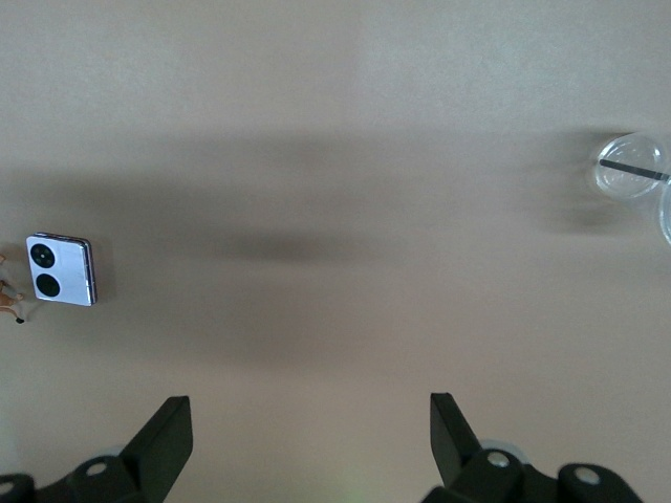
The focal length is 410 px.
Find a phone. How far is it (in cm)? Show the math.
Pixel: (60, 270)
Edge pixels: (29, 269), (92, 269)
Span in pixels = 92 - 29 = 63 px
Physical span ≈ 8.0 cm
Depth = focal length × physical span / span in pixels = 410 × 8.0 / 63 = 52.1 cm
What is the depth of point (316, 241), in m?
0.452
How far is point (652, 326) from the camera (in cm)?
43.2
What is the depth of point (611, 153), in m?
0.379
